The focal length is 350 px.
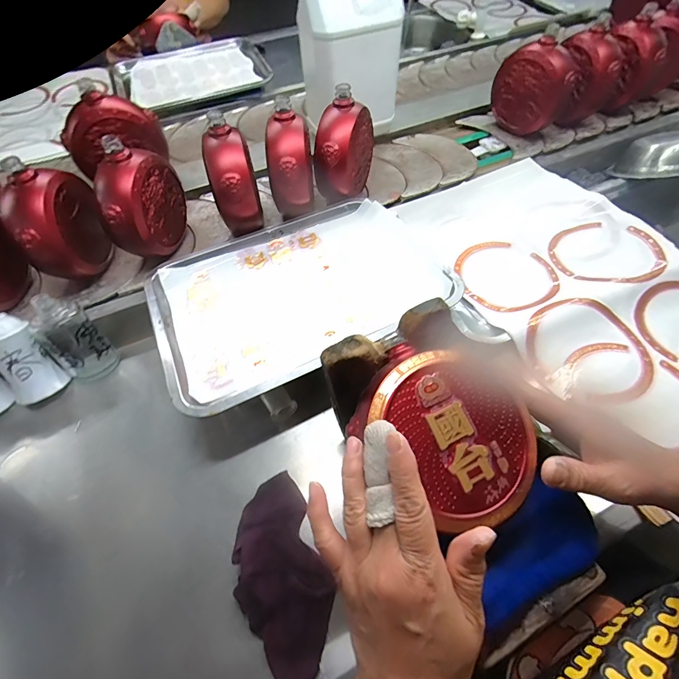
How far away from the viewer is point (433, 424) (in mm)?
260

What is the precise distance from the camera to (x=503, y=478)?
256mm

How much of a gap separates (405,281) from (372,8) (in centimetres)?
45.1

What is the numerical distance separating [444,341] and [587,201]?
452 millimetres

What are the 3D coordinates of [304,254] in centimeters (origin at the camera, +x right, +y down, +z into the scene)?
(-5.0, -12.0, 50.1)

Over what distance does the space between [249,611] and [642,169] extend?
2.858 feet

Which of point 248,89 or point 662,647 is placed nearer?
point 662,647

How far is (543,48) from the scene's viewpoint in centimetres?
62.3

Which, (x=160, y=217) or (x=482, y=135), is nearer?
(x=160, y=217)

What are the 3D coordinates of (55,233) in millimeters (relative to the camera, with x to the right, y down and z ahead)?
(-354, -132, 441)

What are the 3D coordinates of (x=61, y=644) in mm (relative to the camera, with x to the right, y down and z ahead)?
(-387, 424, 492)

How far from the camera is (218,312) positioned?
1.444 ft

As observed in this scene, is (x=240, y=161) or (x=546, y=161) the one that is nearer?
(x=240, y=161)

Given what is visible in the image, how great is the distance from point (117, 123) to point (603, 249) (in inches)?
29.41

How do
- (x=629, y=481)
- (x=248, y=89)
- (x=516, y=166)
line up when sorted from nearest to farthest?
1. (x=629, y=481)
2. (x=516, y=166)
3. (x=248, y=89)

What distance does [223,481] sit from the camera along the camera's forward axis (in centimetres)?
37.1

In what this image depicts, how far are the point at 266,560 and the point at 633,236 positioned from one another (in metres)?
0.632

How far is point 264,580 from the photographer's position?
0.283 metres

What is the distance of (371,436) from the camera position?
0.790 feet

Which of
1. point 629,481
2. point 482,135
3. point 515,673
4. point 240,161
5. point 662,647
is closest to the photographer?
point 662,647

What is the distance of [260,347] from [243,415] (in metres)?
0.080

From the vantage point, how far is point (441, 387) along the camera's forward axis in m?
0.269

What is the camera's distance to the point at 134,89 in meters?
0.841
